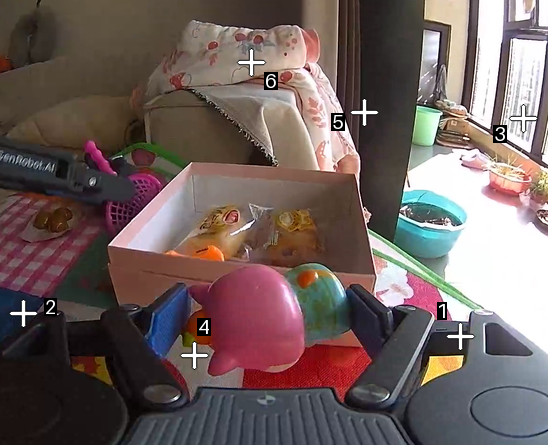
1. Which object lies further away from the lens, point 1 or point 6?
point 6
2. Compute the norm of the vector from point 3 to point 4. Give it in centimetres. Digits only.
306.8
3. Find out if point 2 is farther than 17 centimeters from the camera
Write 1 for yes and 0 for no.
1
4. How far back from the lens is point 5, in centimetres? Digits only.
99.9
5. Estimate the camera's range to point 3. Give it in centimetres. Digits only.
227.6
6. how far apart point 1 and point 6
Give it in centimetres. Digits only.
57.2
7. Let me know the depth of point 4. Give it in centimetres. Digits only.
24.5
